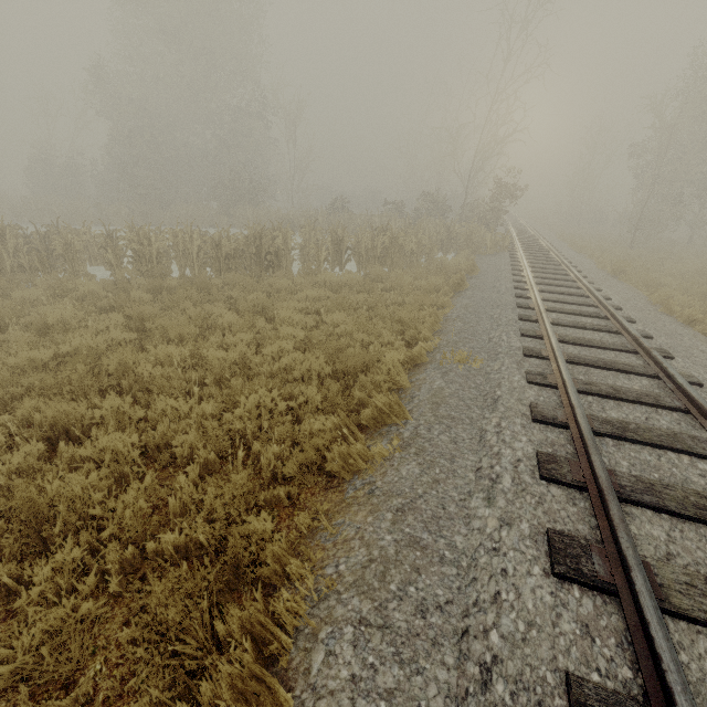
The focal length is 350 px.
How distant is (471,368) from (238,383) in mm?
3752

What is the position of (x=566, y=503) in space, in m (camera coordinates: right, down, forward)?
(1.92, 1.35, 3.20)

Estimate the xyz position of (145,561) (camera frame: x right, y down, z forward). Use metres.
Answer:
(-1.92, 1.92, 3.25)

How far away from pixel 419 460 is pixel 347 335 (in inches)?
166

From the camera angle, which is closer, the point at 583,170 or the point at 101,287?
the point at 101,287

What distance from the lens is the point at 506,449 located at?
3.90 metres

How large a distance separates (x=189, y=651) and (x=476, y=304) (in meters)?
9.00

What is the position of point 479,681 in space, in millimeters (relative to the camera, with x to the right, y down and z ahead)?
(741, 1920, 2072)

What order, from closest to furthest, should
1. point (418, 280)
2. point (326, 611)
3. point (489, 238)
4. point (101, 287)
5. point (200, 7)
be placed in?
point (326, 611)
point (101, 287)
point (418, 280)
point (489, 238)
point (200, 7)

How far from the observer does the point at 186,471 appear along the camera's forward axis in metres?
4.29

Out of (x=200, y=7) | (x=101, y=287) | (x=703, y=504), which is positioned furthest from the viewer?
(x=200, y=7)

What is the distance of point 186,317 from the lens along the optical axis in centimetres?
786

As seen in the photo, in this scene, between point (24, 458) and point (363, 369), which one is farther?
point (363, 369)

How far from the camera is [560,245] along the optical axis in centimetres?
2183

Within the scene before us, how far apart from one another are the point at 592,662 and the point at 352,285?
10.3 m

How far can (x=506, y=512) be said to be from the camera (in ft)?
10.3

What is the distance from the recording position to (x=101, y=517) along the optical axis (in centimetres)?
366

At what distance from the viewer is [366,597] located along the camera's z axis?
255cm

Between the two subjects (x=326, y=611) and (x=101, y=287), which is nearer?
(x=326, y=611)

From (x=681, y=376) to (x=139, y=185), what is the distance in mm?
33292

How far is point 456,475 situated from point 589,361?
3.78 metres

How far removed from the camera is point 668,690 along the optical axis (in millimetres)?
1832

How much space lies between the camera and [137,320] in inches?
308
